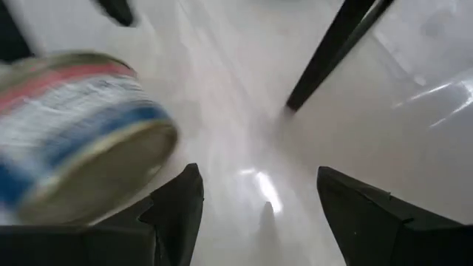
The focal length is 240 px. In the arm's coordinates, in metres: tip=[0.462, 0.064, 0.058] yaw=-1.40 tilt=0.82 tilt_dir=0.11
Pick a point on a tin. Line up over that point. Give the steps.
Tin: pixel (75, 133)
Spot straight below the gripper: (249, 199)
Offset right in the image ~ -0.068 m
Offset up in the image ~ 0.005 m
Image right, in the arm's axes = (cos(yaw), sin(yaw)) = (cos(-1.40), sin(-1.40)) = (0.170, -0.985)
Image up, in the arm's axes = (-sin(yaw), cos(yaw)) = (0.985, 0.170)
Move = offset right * image right + offset up * image up = -0.068 * (0.170, -0.985) + 0.005 * (0.985, 0.170) = (-0.007, 0.068) m
New position = tip + move = (0.462, 0.064) + (-0.007, 0.068) = (0.455, 0.132) m
Length of the move = sqrt((-0.007)**2 + 0.068**2) = 0.068 m
Lined up before moving (within 0.02 m)? 0.068 >= 0.02, so no
